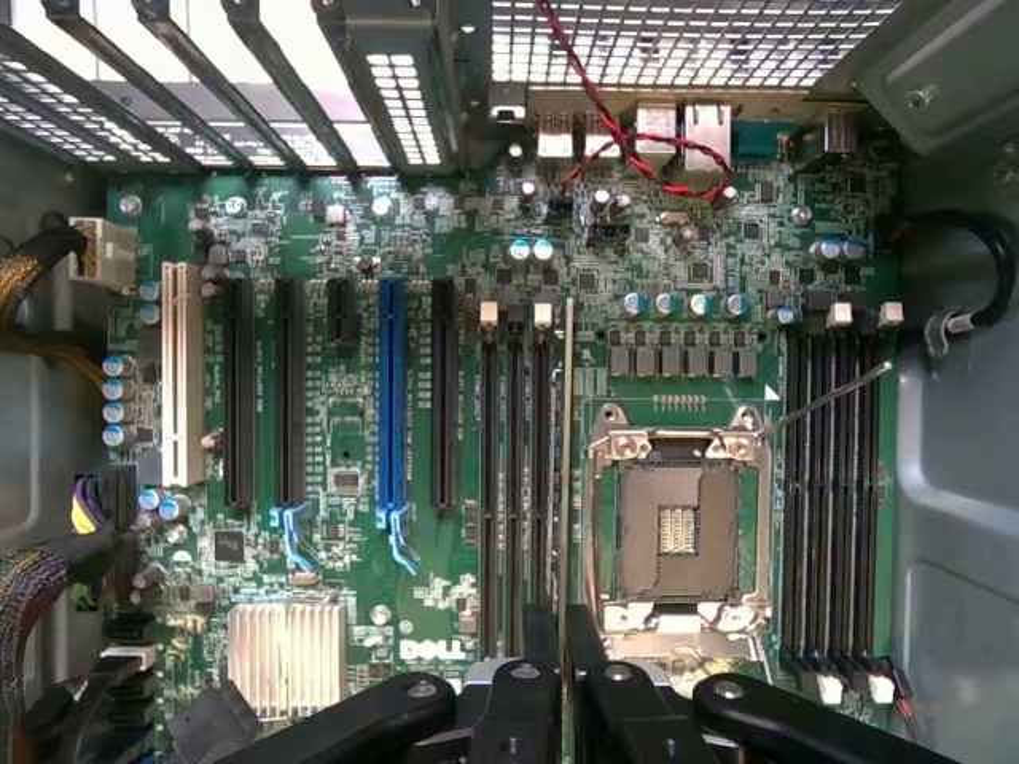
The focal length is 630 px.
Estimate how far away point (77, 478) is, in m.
0.226
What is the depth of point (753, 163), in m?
0.255
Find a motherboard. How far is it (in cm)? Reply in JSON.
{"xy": [411, 413], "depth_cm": 25.5}
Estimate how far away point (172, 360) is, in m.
0.237
